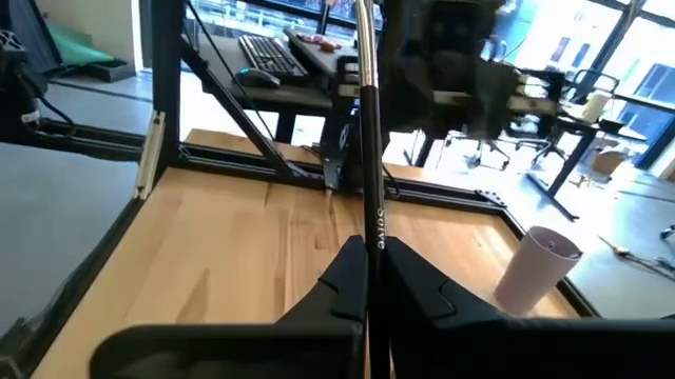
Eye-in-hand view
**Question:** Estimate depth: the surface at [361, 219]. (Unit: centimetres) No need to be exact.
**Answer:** 65 centimetres.

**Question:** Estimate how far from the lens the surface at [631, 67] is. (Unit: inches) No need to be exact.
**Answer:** 144 inches.

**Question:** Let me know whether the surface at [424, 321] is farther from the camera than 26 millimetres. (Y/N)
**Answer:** Y.

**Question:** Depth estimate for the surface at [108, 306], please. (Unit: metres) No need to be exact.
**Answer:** 0.38 metres.

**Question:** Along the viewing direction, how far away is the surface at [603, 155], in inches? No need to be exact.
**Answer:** 142 inches.

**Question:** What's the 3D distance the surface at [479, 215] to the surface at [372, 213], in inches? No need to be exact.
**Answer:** 29 inches.

